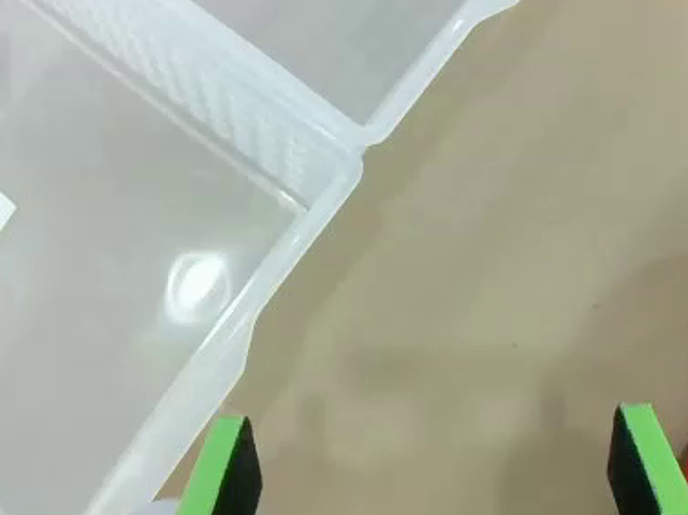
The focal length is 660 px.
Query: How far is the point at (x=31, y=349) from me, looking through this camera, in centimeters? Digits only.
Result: 25.1
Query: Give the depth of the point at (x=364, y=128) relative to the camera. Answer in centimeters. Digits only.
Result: 19.3
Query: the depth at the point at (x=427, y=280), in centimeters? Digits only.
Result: 26.2
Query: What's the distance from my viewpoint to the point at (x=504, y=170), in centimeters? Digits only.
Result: 26.8
